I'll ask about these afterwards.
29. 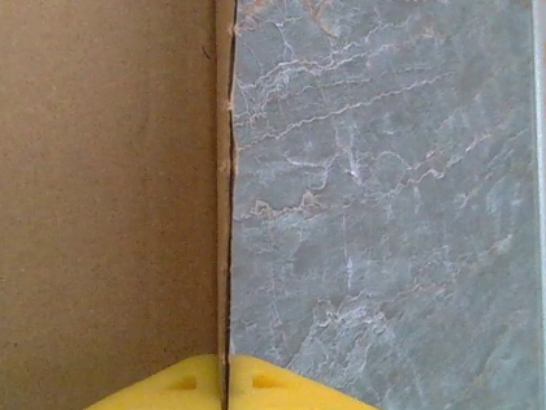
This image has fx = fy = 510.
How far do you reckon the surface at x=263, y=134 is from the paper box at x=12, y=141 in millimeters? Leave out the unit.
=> 84
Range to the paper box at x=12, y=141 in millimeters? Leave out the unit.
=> 120
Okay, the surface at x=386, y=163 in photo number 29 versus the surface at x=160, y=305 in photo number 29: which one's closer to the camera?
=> surface at x=160, y=305 in photo number 29
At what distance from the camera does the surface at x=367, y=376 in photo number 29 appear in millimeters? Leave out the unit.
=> 219
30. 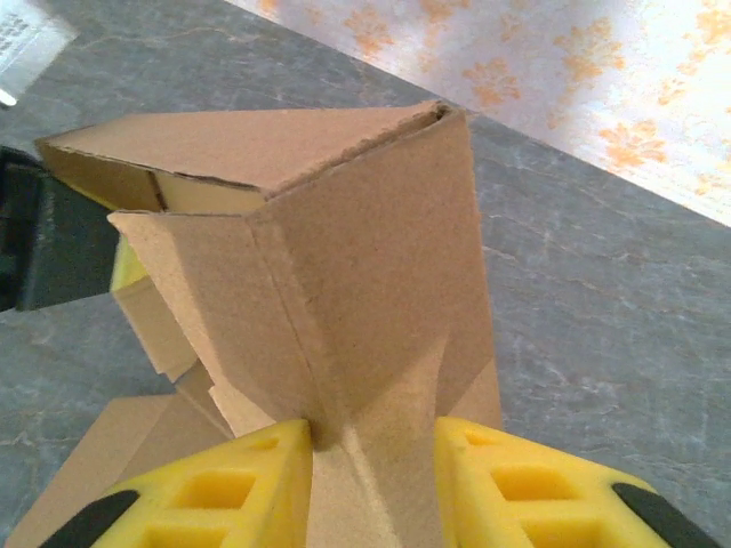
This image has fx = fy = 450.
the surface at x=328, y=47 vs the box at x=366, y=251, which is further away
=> surface at x=328, y=47
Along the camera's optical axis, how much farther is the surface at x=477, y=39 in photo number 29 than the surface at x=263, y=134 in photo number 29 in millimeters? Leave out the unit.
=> 96
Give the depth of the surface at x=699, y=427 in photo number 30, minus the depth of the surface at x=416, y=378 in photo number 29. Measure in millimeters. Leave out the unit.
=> 69
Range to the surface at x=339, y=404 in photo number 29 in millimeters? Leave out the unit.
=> 74
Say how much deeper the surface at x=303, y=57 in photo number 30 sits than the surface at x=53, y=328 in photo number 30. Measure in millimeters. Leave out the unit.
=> 172
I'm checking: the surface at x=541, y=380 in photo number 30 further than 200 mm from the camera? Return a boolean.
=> true
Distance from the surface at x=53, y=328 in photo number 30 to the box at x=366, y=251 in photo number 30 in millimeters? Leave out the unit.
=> 348
